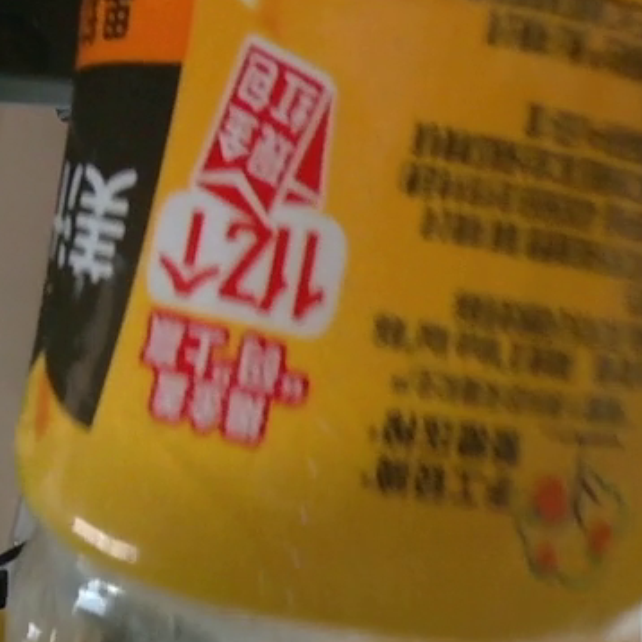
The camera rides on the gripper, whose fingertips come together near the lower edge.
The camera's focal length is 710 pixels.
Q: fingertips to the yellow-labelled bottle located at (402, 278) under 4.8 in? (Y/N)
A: Y
